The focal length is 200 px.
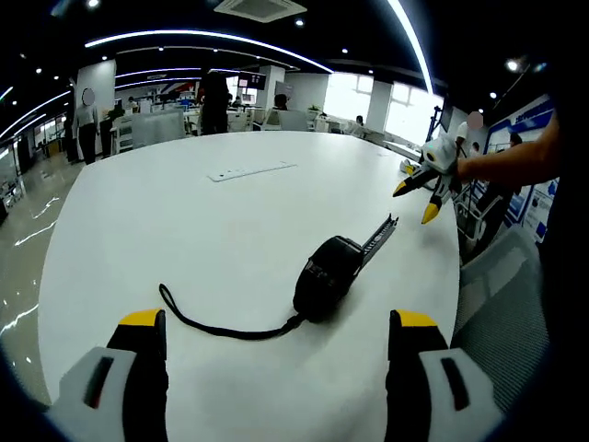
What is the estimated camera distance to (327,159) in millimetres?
767

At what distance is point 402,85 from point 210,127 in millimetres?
5268

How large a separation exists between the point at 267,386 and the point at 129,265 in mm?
232

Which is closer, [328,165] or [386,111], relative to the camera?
[328,165]

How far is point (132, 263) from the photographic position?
8.10 inches

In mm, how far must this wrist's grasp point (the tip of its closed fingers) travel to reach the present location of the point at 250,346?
85

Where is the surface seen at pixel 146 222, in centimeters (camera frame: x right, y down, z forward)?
(-24.8, -0.4, 28.1)

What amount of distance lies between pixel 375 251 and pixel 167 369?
0.34m

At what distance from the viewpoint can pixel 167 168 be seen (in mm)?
488

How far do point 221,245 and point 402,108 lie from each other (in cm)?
607.4

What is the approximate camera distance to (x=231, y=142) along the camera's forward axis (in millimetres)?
818

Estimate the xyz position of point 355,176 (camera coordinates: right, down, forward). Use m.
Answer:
(0.247, -0.172, 0.643)

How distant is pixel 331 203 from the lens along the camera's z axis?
1.435 ft

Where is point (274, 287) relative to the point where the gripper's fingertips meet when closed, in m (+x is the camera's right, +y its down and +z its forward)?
(-0.017, 0.018, 0.111)

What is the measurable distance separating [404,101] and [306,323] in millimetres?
6147

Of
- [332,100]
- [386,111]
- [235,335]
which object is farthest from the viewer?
[332,100]

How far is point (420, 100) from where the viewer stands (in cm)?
355.1

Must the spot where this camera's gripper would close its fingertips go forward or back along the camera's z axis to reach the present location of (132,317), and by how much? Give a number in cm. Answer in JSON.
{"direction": "back", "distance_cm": 4.9}

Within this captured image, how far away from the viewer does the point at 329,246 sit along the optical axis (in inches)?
7.05

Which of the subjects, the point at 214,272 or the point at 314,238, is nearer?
the point at 214,272

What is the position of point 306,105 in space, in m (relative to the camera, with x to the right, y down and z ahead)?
(0.722, -4.311, 6.031)

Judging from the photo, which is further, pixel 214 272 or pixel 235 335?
pixel 214 272

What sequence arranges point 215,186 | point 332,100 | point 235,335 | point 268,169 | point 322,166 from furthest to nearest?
point 332,100, point 322,166, point 268,169, point 215,186, point 235,335

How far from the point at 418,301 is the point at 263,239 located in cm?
26.1

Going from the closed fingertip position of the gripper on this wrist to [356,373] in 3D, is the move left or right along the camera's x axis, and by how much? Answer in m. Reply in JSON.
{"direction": "right", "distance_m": 0.068}

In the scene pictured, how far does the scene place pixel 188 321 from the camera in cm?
16.4

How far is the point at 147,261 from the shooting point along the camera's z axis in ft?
0.71
